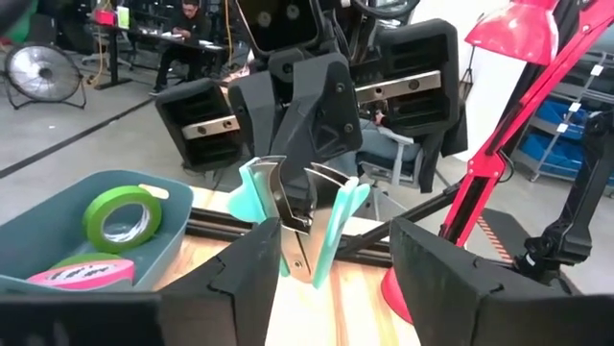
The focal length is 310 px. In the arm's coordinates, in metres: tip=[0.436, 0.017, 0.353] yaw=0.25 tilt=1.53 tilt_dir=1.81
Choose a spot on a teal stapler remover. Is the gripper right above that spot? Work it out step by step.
Teal stapler remover: at (298, 221)
Where the gripper would land: (337, 230)
Gap right in the picture ≈ -0.013 m
Gap up in the picture ≈ 0.017 m
Picture right, in the arm's axes = (cos(yaw), sin(yaw)) = (cos(0.25), sin(0.25)) = (0.969, 0.247)
Picture up, in the arm's axes = (-sin(yaw), cos(yaw)) = (-0.247, 0.969)
Move = gap right × picture right + gap up × picture up = -0.013 × (0.969, 0.247) + 0.017 × (-0.247, 0.969) = (-0.017, 0.013) m
Target = tip + move = (0.436, 0.017) + (-0.017, 0.013) = (0.419, 0.030) m
Distance to move = √((-0.017)² + 0.013²) = 0.021 m
Lined up (within 0.02 m)? 0.021 ≥ 0.02, so no
